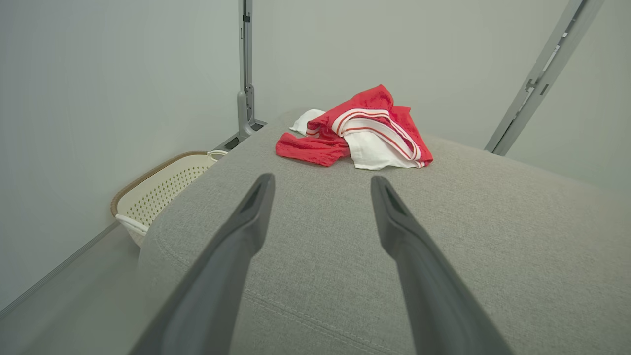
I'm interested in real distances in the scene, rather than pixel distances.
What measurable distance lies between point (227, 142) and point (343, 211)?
2.463 feet

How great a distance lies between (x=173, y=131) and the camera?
661 mm

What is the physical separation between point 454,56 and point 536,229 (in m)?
0.629

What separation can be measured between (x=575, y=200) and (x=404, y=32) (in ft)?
2.099

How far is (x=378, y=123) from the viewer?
413mm

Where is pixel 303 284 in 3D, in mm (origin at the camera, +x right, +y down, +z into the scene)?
(-12, 121, 252)

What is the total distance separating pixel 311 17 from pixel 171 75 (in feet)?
1.690

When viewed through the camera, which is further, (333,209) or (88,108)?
(88,108)

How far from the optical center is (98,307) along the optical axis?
466 mm

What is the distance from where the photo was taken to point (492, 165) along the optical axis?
471 millimetres

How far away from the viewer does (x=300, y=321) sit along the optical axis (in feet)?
0.771

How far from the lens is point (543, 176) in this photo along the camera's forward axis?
1.531 feet

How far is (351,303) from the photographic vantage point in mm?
242

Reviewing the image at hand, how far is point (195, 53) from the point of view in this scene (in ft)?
2.165

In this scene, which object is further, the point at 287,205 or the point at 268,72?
the point at 268,72

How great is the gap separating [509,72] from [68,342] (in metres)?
1.290

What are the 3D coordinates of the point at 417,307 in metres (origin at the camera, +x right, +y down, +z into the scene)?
(0.026, 0.035, 0.060)

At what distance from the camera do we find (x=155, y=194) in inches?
24.74

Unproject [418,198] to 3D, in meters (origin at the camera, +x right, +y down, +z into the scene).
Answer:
(0.151, 0.042, 0.351)

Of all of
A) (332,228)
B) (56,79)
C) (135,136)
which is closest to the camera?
(332,228)

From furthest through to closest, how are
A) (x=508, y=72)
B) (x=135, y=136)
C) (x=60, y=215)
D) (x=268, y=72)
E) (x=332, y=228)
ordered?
1. (x=268, y=72)
2. (x=508, y=72)
3. (x=135, y=136)
4. (x=60, y=215)
5. (x=332, y=228)

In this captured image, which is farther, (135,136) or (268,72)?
(268,72)

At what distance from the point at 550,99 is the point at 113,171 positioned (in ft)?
4.003
